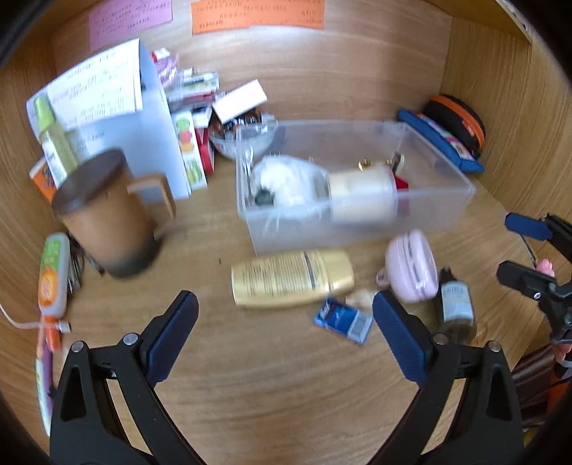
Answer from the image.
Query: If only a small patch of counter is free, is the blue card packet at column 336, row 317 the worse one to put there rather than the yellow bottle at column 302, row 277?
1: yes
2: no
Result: 2
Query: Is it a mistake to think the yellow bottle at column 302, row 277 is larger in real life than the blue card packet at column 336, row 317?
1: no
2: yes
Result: 1
